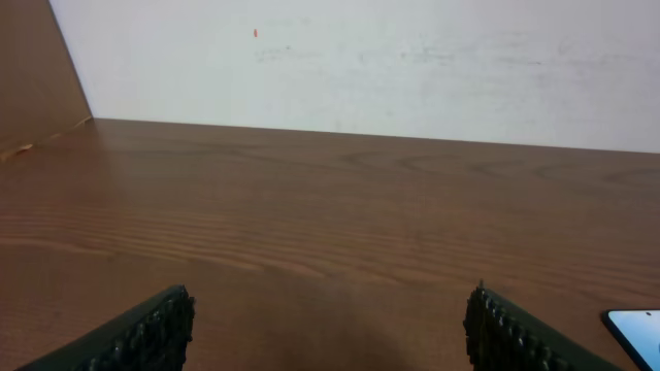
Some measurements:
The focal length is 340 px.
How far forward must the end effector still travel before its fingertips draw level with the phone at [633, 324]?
~5.0 in.

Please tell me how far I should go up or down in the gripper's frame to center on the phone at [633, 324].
5.9 in down.

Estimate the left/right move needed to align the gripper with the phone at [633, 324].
9.8 in to the right.

